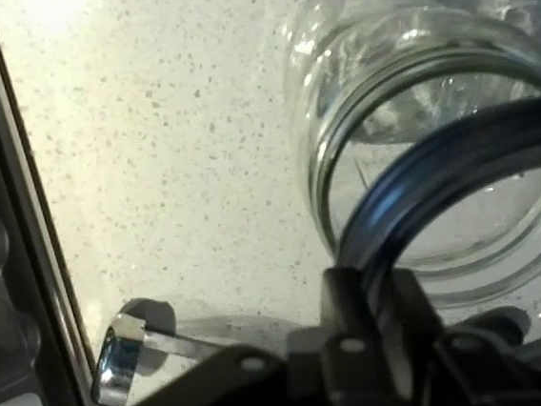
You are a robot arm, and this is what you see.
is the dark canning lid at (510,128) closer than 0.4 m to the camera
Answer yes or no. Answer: yes
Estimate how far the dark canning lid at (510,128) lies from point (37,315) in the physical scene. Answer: roughly 0.301 m
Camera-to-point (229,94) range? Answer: roughly 0.367 m
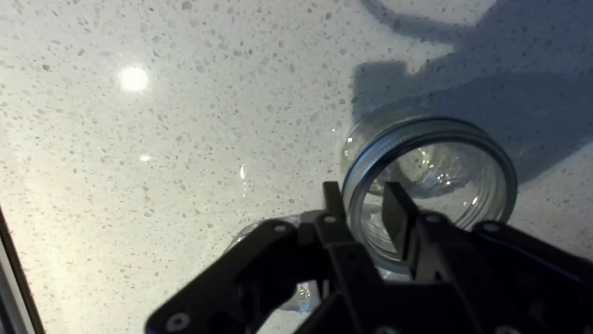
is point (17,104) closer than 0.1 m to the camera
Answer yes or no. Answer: no
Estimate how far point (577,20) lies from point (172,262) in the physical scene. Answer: roughly 0.316 m
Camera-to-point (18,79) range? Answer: roughly 0.193 m
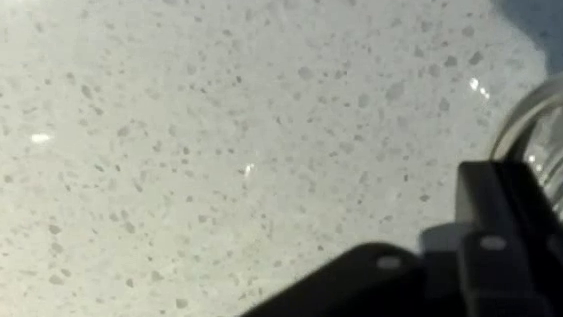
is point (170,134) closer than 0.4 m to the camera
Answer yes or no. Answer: yes
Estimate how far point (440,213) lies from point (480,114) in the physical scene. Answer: roughly 0.039 m
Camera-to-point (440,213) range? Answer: roughly 0.253 m
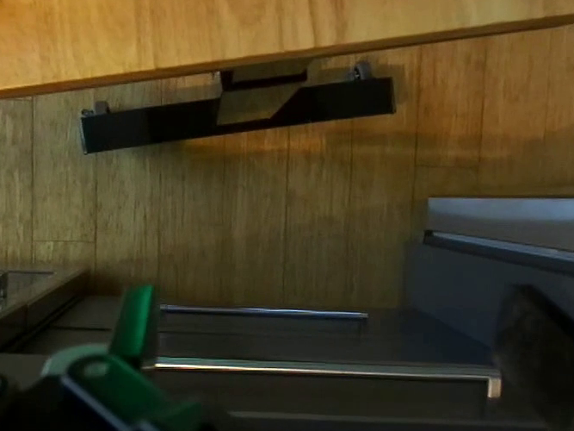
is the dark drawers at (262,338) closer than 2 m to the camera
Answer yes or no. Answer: yes
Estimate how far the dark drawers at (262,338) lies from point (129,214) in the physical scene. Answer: roughly 0.693 m
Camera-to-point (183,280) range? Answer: roughly 1.538 m
